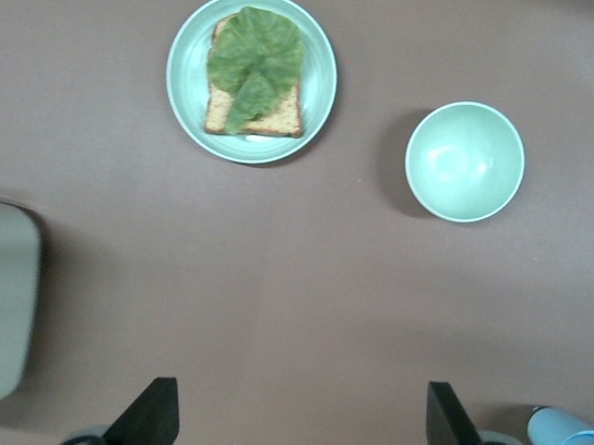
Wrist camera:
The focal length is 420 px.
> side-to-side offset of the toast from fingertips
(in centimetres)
Left: 4.4cm
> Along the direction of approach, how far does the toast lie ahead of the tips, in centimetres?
Roughly 35.6cm
